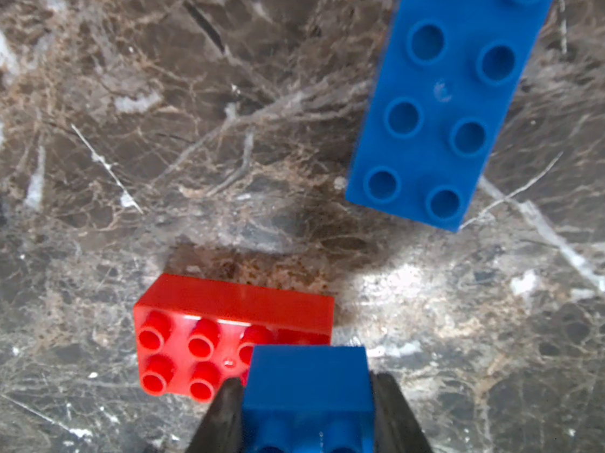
Which side of the red brick at (196, 349), right or left in the camera view, faces away from the small blue brick at (307, 449)?
A) right
B) left
B) left
A lid slides in horizontally and hides the red brick at (196, 349) only after hiding the small blue brick at (307, 449). From which side of the image does it enter: left or right?
A) left
B) right
B) right
If you push the dark blue long brick at (456, 75) toward the centre of the photo, on which side of it are you, left or right?
A) left
B) right
B) right
